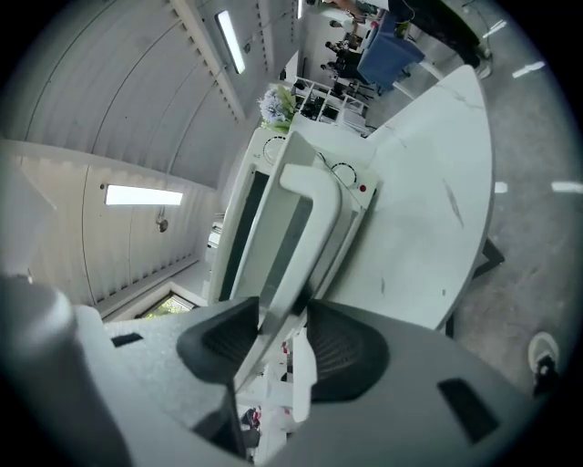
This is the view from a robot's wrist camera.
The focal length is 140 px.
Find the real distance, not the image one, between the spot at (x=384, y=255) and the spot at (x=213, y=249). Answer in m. 4.90 metres
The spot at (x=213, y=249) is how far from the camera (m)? 4.31 metres
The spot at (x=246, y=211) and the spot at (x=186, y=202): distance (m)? 3.03 metres
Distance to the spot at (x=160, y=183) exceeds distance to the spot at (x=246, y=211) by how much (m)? 1.38 metres
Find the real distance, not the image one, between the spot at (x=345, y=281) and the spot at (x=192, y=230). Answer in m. 3.72 metres
